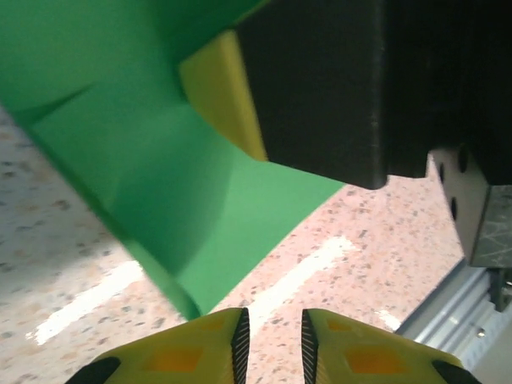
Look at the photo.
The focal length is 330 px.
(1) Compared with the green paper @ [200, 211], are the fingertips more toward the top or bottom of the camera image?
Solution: Bottom
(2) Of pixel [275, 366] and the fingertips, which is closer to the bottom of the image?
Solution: Pixel [275, 366]
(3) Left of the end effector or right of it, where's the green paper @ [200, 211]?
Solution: Left
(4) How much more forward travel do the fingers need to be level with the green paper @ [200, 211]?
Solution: Roughly 0.045 m
